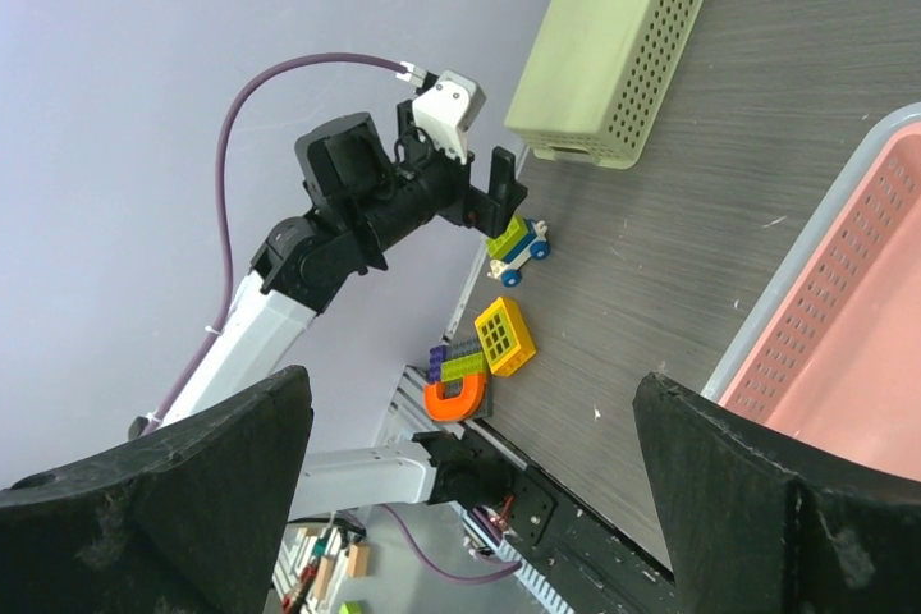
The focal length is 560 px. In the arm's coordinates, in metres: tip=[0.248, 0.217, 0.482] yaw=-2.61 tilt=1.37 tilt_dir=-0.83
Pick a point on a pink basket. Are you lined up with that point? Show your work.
Pink basket: pixel (883, 371)
Going straight down, the gripper lands at: (893, 491)
Offset right in the image ≈ 0.024 m
Offset up in the image ≈ 0.089 m
Image right, in the arm's axes = (cos(yaw), sin(yaw)) = (cos(-2.61), sin(-2.61)) = (-0.862, -0.507)
Image up, in the arm's axes = (-sin(yaw), cos(yaw)) = (0.507, -0.862)
Move = offset right * image right + offset up * image up = 0.024 * (-0.862, -0.507) + 0.089 * (0.507, -0.862) = (0.024, -0.089) m
New position = tip + move = (0.248, 0.217) + (0.024, -0.089) = (0.272, 0.128) m
Length of the move = sqrt(0.024^2 + (-0.089)^2) = 0.092 m
Lined up (within 0.02 m)? 0.092 >= 0.02, so no
